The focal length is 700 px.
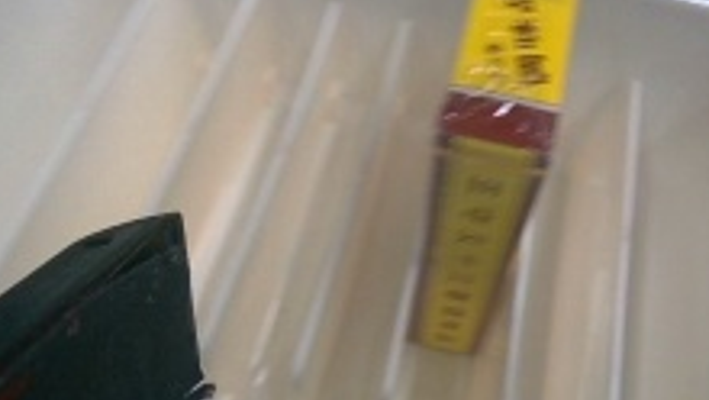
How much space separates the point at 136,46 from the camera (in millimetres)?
226

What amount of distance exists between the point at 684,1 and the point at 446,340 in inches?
5.06

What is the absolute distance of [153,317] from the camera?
0.271ft

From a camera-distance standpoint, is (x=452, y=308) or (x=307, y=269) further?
(x=307, y=269)

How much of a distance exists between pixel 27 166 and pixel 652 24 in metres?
0.197

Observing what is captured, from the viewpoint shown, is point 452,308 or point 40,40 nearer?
point 452,308

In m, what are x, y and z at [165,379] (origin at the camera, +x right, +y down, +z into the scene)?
(-0.022, 0.021, 0.085)

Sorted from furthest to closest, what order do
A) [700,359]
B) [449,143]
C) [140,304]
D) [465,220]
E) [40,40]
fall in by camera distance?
[40,40] > [700,359] > [465,220] > [449,143] > [140,304]

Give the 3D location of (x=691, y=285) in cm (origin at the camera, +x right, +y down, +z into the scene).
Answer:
(10.6, 2.7, 20.7)

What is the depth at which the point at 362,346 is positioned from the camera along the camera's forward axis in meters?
0.238

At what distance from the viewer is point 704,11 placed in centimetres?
20.0

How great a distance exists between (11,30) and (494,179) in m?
0.158

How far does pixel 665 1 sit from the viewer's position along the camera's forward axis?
202mm

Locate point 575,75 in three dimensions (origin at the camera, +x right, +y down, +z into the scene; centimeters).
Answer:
(7.5, -4.2, 23.1)

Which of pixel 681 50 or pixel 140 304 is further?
pixel 681 50

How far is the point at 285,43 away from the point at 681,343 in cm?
16.8

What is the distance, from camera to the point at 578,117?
0.803 feet

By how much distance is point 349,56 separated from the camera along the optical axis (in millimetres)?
253

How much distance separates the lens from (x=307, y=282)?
0.818 ft

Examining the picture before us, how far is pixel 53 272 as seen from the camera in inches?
3.05

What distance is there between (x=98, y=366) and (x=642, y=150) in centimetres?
21.7

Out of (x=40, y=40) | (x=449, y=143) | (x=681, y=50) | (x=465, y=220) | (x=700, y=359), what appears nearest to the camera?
(x=449, y=143)
